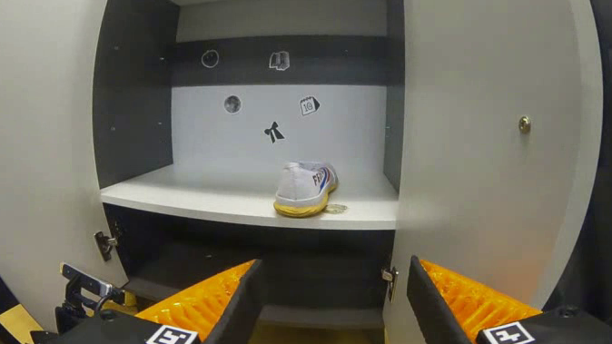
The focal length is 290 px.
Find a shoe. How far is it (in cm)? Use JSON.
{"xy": [307, 184], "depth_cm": 34.3}
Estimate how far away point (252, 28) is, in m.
0.579
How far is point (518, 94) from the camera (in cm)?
11.8
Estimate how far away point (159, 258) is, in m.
0.467
